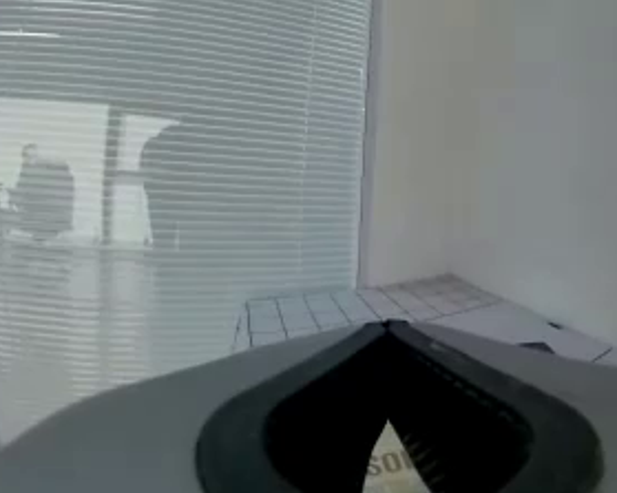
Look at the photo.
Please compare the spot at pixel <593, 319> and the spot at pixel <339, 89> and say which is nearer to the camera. the spot at pixel <593, 319>
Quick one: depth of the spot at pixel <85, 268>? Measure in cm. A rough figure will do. about 75 centimetres
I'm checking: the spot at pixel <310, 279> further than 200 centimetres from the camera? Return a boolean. false
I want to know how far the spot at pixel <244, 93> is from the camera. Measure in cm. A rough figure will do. about 74 centimetres
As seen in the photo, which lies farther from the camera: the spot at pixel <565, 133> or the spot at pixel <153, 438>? the spot at pixel <565, 133>
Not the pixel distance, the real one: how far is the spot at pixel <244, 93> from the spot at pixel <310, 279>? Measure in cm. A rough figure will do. about 49 centimetres
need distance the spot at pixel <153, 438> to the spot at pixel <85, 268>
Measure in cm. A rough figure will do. about 84 centimetres
